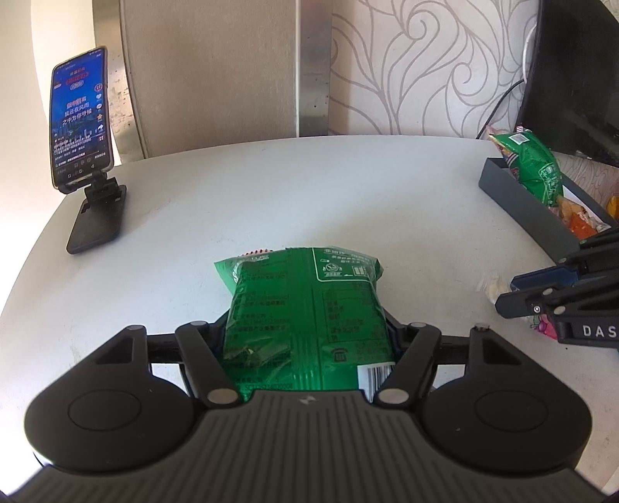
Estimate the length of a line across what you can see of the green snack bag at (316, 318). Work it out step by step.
Actual span ≈ 6.2 cm
Edges: (225, 328), (384, 312)
Apparent span = sqrt((384 - 225)^2 + (328 - 312)^2) = 160 px
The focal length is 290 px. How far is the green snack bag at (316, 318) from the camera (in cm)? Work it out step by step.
Depth = focal length * actual span / apparent span = 290 * 6.2 / 160 = 11.2 cm
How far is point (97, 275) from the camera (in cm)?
20.6
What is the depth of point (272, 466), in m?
0.038
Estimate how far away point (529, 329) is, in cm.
17.0
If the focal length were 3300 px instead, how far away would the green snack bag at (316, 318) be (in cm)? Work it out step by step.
Depth = focal length * actual span / apparent span = 3300 * 6.2 / 160 = 127.9 cm
